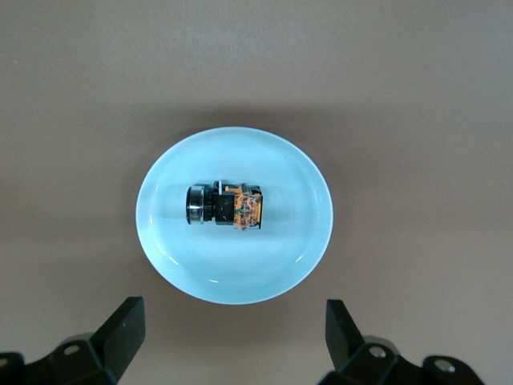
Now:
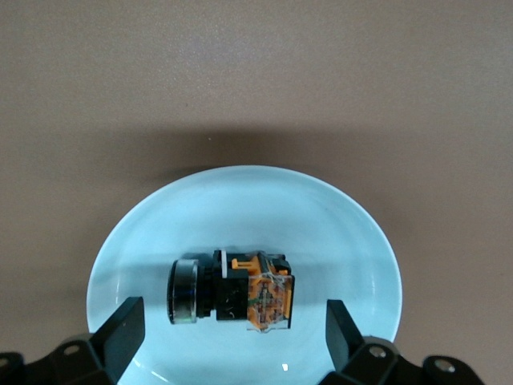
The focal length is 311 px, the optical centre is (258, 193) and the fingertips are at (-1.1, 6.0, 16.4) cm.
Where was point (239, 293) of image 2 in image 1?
[229, 205]
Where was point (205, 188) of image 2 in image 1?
[209, 141]
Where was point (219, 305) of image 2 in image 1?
[216, 212]
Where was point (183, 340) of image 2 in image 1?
[192, 238]
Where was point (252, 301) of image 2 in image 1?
[236, 210]
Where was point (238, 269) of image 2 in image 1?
[229, 191]
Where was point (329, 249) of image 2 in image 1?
[288, 183]
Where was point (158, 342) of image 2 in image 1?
[176, 239]
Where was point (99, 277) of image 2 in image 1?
[144, 196]
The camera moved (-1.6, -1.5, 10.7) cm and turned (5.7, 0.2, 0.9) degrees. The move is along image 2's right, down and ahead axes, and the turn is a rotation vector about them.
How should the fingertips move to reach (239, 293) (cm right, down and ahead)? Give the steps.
Same point in image 1: (229, 205)
Lens distortion: small
Corrected for the turn = (229, 205) rotated by (-5.7, -0.2, -0.9) degrees = (228, 237)
Shift in y = 237 − 293 = -56 px
Pixels from centre = 237 − 193 = 44 px
Depth = (focal length × move down − pixels from centre × move ahead) / shift = (311 × (-1.5) − 44 × 10.7) / (-56) = (-466.5 − 470.8) / (-56) = -937.3 / (-56) = 16.7 cm
Right of the camera = (x − centre x) × depth / focal length = (239 − 258) × 16.7 / 311 = -1.0 cm
Down from the camera = (y − centre y) × depth / focal length = (293 − 193) × 16.7 / 311 = 5.4 cm
Offset = (right, down, depth) − fingertips = (-1.0, 5.4, 16.7) − (-1.1, 6.0, 16.4) = (0.1, -0.6, 0.3) cm
Between the fingers? yes
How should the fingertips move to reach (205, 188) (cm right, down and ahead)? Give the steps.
Same point in image 1: (209, 141)
Lens distortion: small
Corrected for the turn = (209, 141) rotated by (-5.7, -0.2, -0.9) degrees = (208, 173)
Shift in y = 173 − 188 = -15 px
Pixels from centre = 173 − 193 = -20 px
Depth = (focal length × move down − pixels from centre × move ahead) / shift = (311 × (-1.5) − (-20) × 10.7) / (-15) = (-466.5 − (-214)) / (-15) = -252.5 / (-15) = 16.8 cm
Right of the camera = (x − centre x) × depth / focal length = (205 − 258) × 16.8 / 311 = -2.9 cm
Down from the camera = (y − centre y) × depth / focal length = (188 − 193) × 16.8 / 311 = -0.3 cm
Offset = (right, down, depth) − fingertips = (-2.9, -0.3, 16.8) − (-1.1, 6.0, 16.4) = (-1.8, -6.3, 0.4) cm
Between the fingers? no
